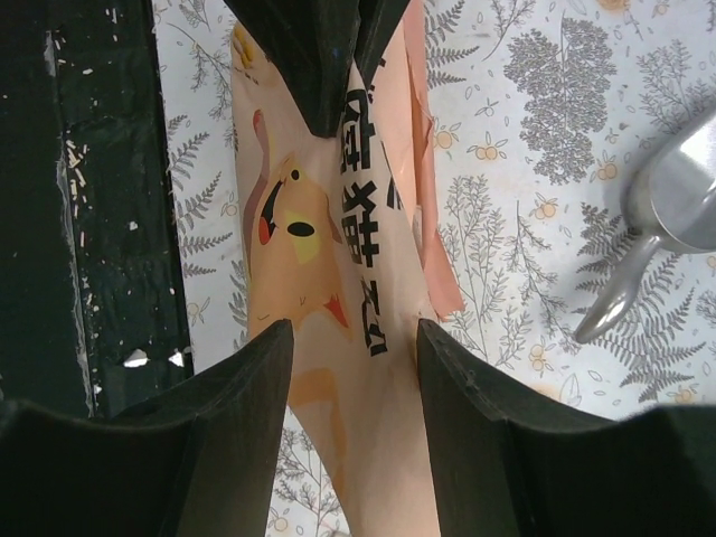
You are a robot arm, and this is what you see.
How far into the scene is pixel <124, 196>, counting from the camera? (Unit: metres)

0.303 metres.

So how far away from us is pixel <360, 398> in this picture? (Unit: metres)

0.162 metres.

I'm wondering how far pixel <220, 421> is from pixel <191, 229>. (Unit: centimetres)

25.3 centimetres.

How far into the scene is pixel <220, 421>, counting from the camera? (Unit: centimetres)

7.3 centimetres.

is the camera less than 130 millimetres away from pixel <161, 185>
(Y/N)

N.

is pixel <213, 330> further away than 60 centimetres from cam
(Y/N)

N.

